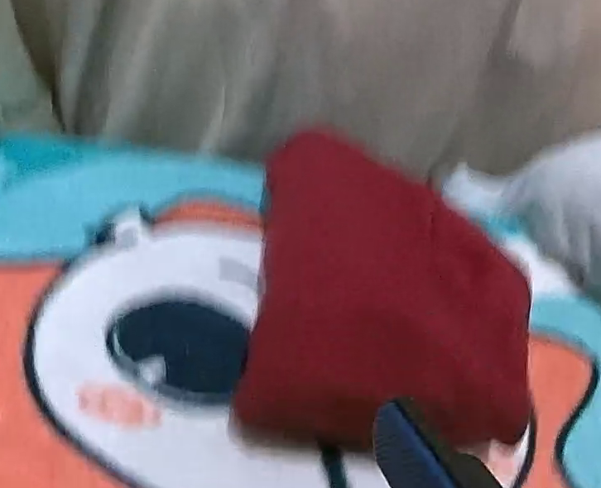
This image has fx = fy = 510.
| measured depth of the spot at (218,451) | 28 cm. |
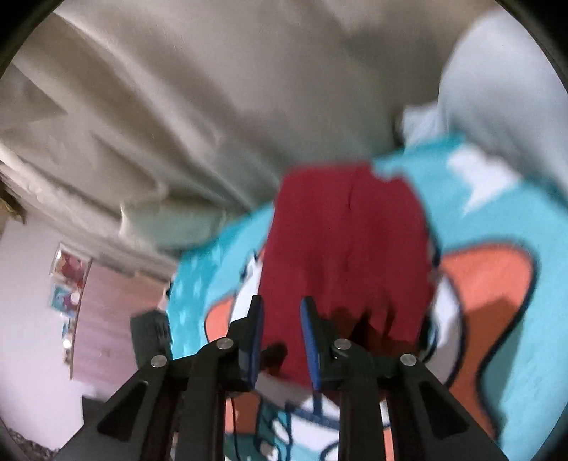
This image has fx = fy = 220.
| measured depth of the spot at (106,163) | 40 cm. |
